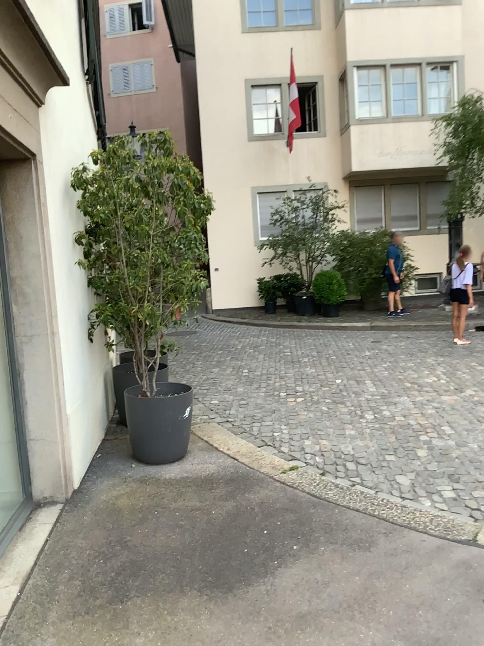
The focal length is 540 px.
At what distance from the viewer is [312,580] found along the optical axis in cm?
250

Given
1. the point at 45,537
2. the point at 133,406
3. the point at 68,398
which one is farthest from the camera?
the point at 133,406

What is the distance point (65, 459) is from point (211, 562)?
1.32 meters

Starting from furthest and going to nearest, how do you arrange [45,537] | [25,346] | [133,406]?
[133,406], [25,346], [45,537]

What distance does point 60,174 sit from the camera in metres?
3.90

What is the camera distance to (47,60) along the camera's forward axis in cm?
329

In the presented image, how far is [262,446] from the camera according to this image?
174 inches

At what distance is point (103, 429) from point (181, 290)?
5.14 ft

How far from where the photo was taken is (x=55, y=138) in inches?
147

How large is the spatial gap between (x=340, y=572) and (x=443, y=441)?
2.15 meters

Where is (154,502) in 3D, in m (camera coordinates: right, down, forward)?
(-0.56, 1.14, 3.39)

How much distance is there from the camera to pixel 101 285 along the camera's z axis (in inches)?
186

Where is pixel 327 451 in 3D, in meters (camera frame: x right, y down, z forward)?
(0.67, 1.04, 4.27)

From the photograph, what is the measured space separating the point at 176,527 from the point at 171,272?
6.33 feet

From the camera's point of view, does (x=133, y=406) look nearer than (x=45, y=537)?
No

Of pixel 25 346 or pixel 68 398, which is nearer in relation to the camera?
pixel 25 346

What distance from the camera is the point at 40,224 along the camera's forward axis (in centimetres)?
331

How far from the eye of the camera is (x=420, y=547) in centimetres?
279

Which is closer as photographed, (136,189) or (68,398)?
(68,398)

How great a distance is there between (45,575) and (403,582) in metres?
1.70

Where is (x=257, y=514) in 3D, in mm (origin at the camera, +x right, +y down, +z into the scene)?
(84, 1153, 3197)

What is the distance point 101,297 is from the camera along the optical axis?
473cm

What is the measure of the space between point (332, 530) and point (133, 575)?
3.65 feet
